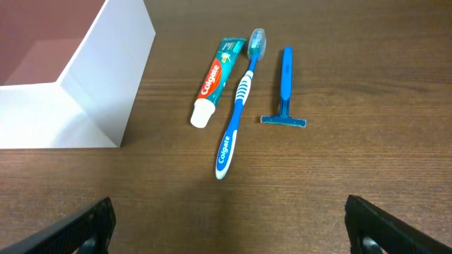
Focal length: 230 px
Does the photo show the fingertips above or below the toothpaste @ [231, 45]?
In the photo, the fingertips are below the toothpaste @ [231, 45].

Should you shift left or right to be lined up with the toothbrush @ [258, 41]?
I'm going with right.

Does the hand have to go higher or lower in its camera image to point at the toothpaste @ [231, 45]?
Up, in the image.

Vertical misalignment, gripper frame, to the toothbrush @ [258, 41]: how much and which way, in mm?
Approximately 50 millimeters up.

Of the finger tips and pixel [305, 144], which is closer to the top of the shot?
Pixel [305, 144] is closer to the top edge than the finger tips.

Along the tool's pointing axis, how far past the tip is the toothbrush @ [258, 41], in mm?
About 217 millimeters.

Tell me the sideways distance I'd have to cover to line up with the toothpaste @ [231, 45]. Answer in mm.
8 millimeters to the right to line up with the toothpaste @ [231, 45].

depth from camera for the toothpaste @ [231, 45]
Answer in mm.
The depth is 286 millimeters.

